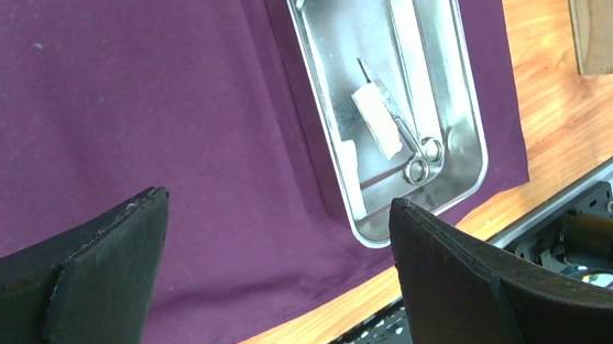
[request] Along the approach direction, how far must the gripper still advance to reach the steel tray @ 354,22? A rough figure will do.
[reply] 23cm
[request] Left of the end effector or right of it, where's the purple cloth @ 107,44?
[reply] left
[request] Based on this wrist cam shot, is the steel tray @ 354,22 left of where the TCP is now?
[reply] no
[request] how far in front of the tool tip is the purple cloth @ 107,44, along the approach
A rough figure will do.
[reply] 15cm
